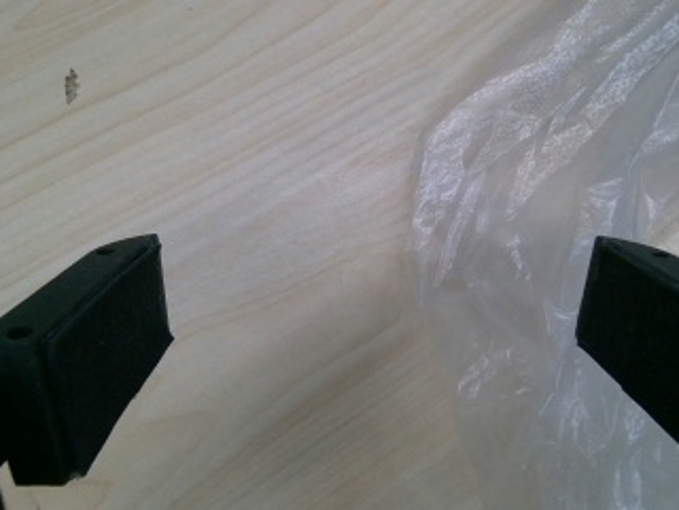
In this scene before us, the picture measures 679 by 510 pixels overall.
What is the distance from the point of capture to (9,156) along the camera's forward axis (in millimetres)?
182

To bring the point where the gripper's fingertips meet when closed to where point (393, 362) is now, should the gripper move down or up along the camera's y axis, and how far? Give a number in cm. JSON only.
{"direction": "down", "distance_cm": 3.5}

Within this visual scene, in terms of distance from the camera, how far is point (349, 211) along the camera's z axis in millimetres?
174

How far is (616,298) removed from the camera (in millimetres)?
89

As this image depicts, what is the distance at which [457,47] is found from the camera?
190 millimetres

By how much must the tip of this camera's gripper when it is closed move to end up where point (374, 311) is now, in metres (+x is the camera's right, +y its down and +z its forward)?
(0.003, 0.018, 0.053)

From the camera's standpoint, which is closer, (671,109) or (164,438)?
(164,438)

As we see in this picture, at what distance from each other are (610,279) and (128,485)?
0.156 m

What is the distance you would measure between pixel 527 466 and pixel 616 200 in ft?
0.334

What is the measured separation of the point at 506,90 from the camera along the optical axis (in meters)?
0.185

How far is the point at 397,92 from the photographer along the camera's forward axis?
18.5 cm

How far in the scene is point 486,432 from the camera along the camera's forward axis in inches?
6.10

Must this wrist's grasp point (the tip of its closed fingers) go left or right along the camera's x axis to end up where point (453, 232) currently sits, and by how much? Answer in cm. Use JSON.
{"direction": "right", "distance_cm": 3.2}

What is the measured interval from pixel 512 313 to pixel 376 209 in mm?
62

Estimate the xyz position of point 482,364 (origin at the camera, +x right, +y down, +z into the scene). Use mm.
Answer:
(50, 38, 160)

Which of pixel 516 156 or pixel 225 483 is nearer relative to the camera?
pixel 225 483

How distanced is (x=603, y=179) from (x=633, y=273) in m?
0.107

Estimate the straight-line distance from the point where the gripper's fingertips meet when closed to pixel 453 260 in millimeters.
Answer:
65

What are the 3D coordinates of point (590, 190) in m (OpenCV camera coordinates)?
(0.095, -0.025, 0.174)

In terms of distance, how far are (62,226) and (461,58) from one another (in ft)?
0.562

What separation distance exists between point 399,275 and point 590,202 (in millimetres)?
78

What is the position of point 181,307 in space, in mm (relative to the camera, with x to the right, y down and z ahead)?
(-57, 19, 166)

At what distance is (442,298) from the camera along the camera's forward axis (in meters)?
0.166

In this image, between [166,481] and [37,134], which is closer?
[166,481]

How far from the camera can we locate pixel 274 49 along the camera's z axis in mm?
191
